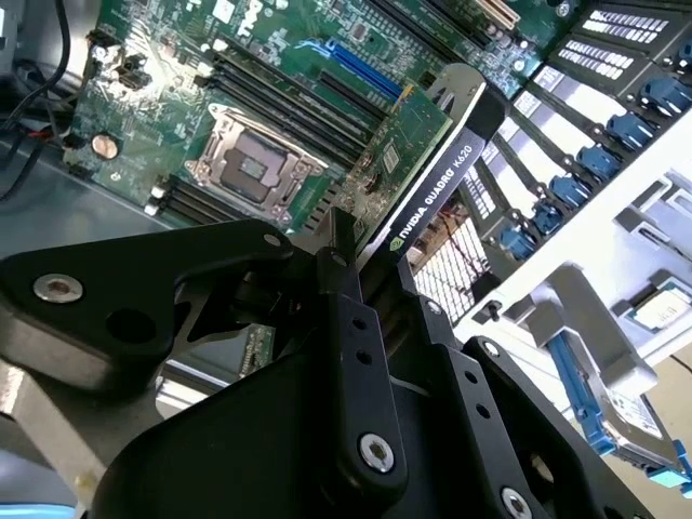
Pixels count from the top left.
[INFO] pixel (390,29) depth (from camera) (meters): 0.30
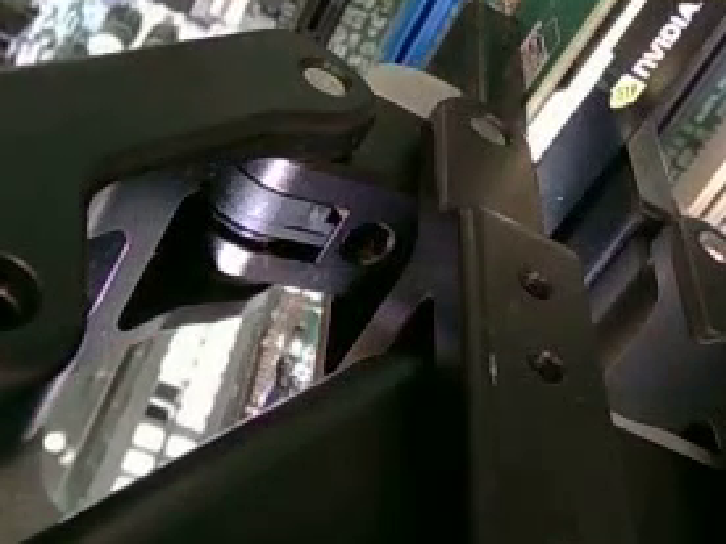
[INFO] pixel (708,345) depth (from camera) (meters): 0.10
